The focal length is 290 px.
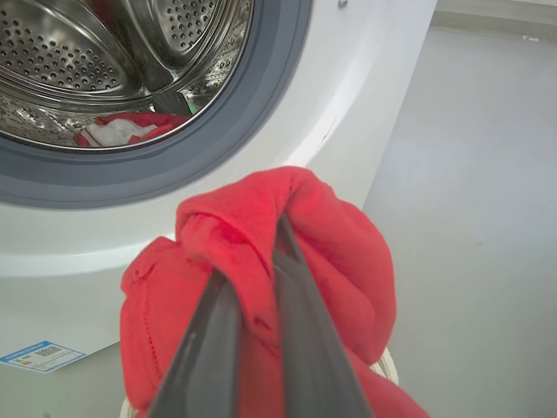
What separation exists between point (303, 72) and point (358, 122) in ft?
0.312

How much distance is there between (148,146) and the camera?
337 mm

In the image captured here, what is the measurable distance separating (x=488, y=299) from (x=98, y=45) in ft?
2.796

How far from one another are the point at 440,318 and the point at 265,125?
1.532 ft

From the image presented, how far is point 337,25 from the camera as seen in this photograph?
0.833ft

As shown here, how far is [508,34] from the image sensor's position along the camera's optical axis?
1267 millimetres

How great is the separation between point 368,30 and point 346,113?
3.19 inches

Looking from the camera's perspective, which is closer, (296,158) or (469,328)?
(296,158)

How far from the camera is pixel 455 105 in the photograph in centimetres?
91.5

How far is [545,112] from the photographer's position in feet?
2.839

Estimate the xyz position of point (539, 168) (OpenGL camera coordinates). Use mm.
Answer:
(665, 104, -725)

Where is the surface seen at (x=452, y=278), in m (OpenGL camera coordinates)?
(0.336, -0.135, -0.562)

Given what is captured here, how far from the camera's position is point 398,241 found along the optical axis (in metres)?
0.617

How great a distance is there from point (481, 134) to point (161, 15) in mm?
873

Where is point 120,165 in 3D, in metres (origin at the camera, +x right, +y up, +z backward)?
(-0.173, 0.047, -0.302)

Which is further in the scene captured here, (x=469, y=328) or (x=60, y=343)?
(x=469, y=328)

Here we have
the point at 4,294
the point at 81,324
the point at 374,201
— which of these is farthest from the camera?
the point at 374,201

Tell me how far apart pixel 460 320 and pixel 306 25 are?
538 mm

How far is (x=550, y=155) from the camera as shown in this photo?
750mm

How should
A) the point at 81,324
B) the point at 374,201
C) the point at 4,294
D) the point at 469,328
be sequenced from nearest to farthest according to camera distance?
the point at 4,294 < the point at 81,324 < the point at 469,328 < the point at 374,201

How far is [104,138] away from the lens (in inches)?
15.71

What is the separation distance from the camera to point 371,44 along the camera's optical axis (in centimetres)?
27.1

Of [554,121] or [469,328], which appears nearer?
[469,328]
